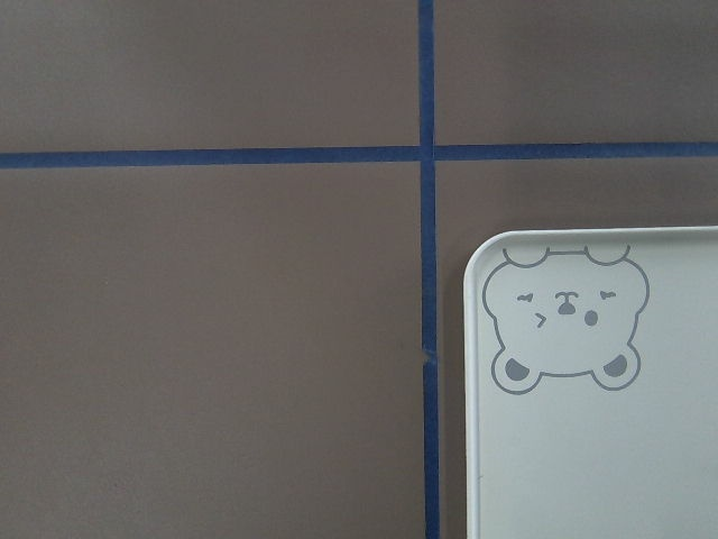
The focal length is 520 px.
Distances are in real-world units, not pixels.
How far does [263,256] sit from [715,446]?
0.336 metres

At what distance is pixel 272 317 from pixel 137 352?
0.092m

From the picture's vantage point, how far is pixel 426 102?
0.341 metres

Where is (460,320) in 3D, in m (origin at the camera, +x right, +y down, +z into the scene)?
(0.068, 0.032, 0.350)

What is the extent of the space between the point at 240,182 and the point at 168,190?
4.7cm

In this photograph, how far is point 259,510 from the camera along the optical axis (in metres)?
0.354

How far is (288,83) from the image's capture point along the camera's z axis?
338 mm

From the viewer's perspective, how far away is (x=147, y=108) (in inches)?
13.26

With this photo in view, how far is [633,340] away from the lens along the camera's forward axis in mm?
352

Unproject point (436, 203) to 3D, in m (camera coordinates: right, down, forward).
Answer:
(0.051, -0.045, 0.345)

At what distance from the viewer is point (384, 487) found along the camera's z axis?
35.5cm

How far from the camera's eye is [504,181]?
34.6 centimetres

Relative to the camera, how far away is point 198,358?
0.347 metres

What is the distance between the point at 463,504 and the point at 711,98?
0.320 meters

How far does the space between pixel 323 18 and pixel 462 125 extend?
0.371ft

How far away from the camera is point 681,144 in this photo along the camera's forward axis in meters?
0.348

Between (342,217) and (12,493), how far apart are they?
0.949 feet

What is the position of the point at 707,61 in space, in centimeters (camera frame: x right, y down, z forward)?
(23.1, -14.0, 34.4)
